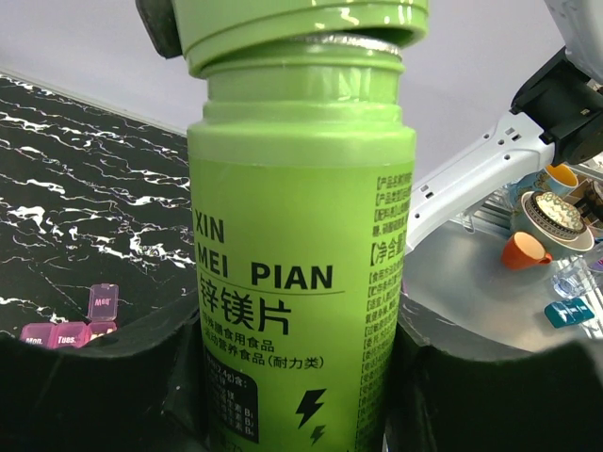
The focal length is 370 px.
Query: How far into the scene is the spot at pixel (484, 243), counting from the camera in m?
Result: Approx. 0.729 metres.
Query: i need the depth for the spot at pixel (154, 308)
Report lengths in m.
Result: Approx. 0.446 metres.
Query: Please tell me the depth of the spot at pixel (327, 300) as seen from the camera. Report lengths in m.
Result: Approx. 0.071 metres.
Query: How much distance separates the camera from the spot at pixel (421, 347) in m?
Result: Approx. 0.076 metres.
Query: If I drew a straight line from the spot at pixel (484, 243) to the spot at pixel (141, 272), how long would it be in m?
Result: Approx. 0.626 metres.
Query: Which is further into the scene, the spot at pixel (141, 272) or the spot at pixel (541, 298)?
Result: The spot at pixel (541, 298).
